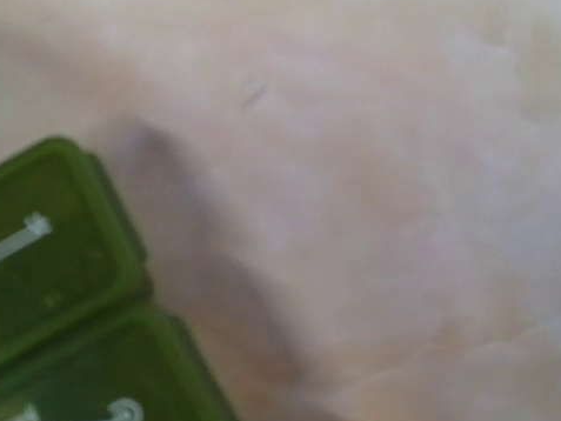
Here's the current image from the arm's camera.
distance from camera to the surface at (x=165, y=225) ... 11.0 cm
distance from camera to the surface at (x=395, y=334) ... 10.6 cm
distance from camera to the surface at (x=560, y=338) ... 10.6 cm
distance from camera to the surface at (x=26, y=78) ... 11.7 cm
distance from camera to the surface at (x=202, y=138) ... 11.5 cm
distance from camera to the surface at (x=166, y=158) ... 11.3 cm
distance camera to the surface at (x=14, y=407) ... 7.7 cm
